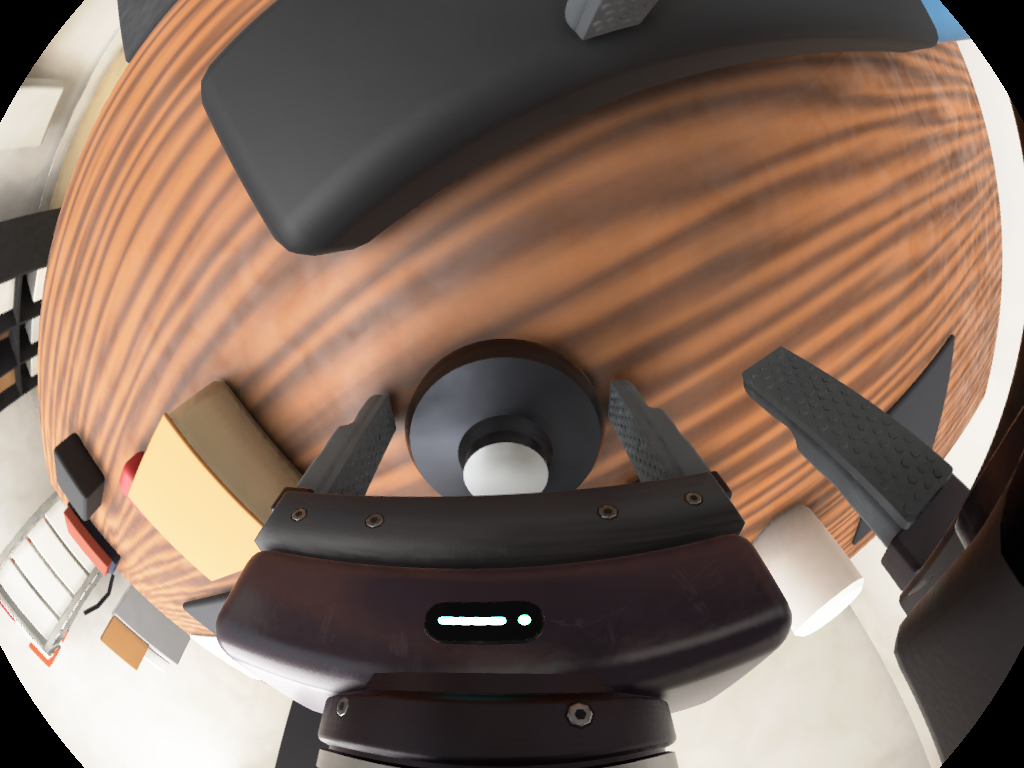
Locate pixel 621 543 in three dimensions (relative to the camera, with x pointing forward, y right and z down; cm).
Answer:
(6.0, 2.1, 3.1)

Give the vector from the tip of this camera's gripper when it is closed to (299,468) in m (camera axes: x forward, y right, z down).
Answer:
(0.021, -0.127, 0.042)

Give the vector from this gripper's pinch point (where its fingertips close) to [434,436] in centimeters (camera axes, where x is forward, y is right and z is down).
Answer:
(-0.8, -3.0, 1.4)

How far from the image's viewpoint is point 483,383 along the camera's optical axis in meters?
0.145

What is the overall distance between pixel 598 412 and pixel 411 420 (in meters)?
0.087

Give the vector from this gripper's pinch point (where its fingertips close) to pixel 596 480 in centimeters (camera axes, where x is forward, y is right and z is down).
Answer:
(2.7, 5.5, 4.5)

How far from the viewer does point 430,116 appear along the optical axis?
0.068 metres

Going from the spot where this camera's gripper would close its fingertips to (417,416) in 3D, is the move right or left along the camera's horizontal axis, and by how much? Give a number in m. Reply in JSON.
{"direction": "left", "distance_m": 0.037}

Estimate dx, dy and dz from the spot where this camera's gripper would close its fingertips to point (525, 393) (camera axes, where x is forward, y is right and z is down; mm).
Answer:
(-17, 12, -7)

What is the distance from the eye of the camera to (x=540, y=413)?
0.149 m

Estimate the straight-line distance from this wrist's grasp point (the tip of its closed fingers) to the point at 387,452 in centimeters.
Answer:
7.0

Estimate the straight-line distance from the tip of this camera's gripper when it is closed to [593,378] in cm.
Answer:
4.7

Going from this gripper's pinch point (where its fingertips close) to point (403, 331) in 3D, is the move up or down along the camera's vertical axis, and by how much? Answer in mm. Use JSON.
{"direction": "up", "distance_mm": 34}

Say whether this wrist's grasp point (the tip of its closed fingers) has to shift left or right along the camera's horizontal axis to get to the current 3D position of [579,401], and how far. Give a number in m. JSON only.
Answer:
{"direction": "right", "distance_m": 0.036}

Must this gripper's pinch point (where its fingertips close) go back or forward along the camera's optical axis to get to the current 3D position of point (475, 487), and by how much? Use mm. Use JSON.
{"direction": "back", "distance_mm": 18}

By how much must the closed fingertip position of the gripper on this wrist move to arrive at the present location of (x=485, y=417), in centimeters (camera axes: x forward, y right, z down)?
(-1.5, -0.6, 0.4)

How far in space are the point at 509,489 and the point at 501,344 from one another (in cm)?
6.3

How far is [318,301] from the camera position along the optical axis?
0.144 m

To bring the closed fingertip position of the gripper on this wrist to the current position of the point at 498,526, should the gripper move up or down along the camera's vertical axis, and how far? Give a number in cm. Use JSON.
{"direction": "down", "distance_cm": 1.8}
